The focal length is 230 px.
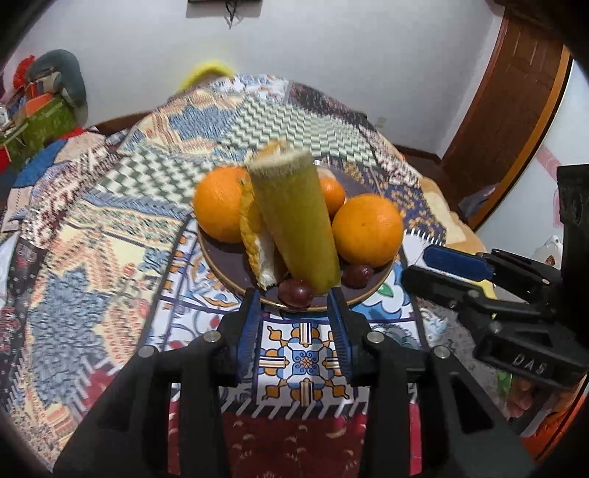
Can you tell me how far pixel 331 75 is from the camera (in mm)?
1186

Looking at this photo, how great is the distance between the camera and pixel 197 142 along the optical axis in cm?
30.9

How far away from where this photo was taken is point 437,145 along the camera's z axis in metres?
1.84

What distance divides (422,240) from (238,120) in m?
0.36

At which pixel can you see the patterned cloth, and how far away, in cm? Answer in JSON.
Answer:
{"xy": [110, 235], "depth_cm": 16.1}

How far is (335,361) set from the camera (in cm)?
14.1

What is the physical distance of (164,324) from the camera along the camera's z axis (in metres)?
0.14

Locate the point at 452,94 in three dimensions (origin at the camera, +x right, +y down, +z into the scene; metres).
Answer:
(1.395, -1.271, 1.338)

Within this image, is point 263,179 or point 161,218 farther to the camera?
point 161,218

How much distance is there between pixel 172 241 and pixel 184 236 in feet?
0.04

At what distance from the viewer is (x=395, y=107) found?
1441 mm

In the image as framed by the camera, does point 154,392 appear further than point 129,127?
No

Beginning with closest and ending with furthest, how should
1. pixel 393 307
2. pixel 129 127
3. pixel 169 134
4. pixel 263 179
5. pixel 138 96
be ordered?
pixel 263 179, pixel 393 307, pixel 169 134, pixel 129 127, pixel 138 96

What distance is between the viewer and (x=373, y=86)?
1283 mm

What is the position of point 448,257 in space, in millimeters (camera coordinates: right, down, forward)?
(114, 15, 140)

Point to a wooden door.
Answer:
(515,110)

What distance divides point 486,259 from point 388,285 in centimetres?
9.2

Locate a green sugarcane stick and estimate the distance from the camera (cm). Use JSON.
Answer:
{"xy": [295, 221], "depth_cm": 12.5}

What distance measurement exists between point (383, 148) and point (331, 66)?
3.731ft

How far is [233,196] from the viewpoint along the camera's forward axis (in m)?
0.16
